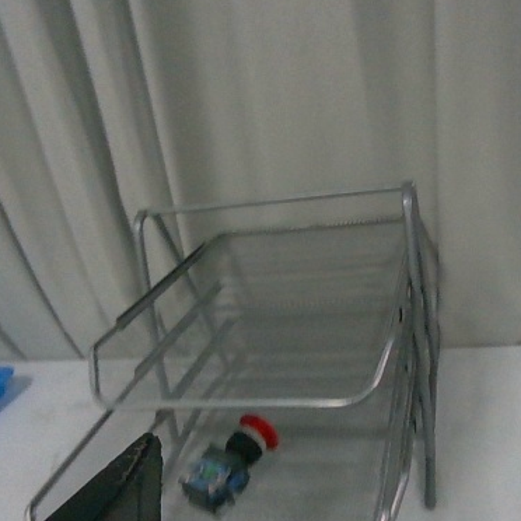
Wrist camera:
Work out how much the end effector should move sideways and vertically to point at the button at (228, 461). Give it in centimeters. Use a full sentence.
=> For a straight-on approach to the button at (228, 461), shift the end effector 7.9 centimeters to the left and 23.6 centimeters down.
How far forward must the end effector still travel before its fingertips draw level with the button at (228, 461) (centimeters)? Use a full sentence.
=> The fingertips would draw level with the button at (228, 461) after a forward move of 22.8 centimeters.
